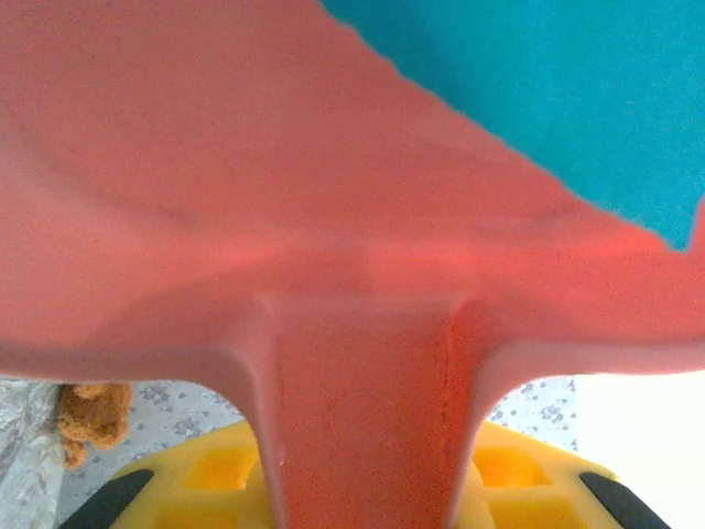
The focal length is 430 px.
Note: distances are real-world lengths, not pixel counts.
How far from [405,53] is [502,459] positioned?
0.067m

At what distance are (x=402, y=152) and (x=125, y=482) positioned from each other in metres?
0.065

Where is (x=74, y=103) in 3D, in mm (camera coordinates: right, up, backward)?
(-45, 26, -68)

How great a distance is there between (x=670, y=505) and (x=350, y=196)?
0.975m

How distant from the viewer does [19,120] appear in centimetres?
6.8

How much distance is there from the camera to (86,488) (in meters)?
0.706

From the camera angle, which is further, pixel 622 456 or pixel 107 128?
pixel 622 456

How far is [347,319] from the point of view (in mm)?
53

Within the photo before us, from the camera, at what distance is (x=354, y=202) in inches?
2.82

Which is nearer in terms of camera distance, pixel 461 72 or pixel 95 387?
pixel 461 72

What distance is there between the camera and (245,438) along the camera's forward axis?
73mm

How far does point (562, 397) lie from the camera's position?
0.878m

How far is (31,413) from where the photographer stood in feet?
1.875

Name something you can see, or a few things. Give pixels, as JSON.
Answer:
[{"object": "turquoise scrap", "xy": [551, 88]}]

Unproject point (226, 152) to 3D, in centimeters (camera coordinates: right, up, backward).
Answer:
(-2.1, 1.8, -7.0)

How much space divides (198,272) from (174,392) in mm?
806

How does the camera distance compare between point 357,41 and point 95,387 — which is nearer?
point 357,41

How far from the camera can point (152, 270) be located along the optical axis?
6.1 centimetres
